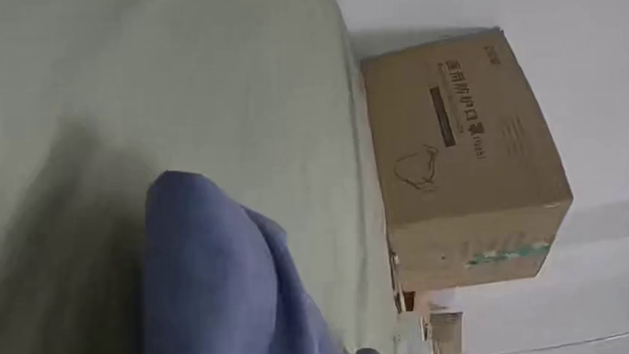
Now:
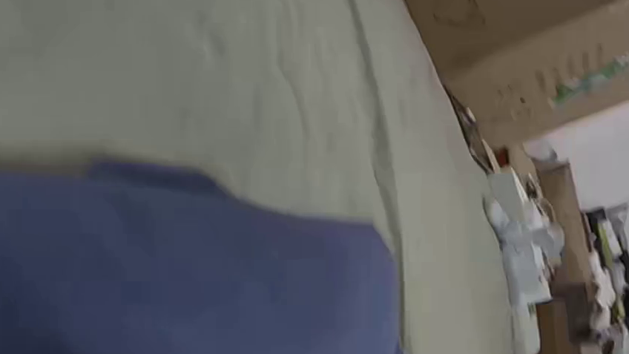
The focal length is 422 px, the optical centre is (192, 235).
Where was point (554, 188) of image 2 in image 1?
[444, 333]
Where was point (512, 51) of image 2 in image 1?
[450, 219]
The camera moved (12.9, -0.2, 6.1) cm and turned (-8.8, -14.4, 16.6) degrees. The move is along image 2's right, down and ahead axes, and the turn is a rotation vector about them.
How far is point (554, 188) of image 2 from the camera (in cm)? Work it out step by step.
In image 1: (444, 333)
Lens distortion: too large to triangulate
Depth by eye: about 134.5 cm
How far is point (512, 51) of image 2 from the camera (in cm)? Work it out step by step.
In image 1: (450, 219)
Lens distortion: too large to triangulate
Depth by eye: about 61.8 cm
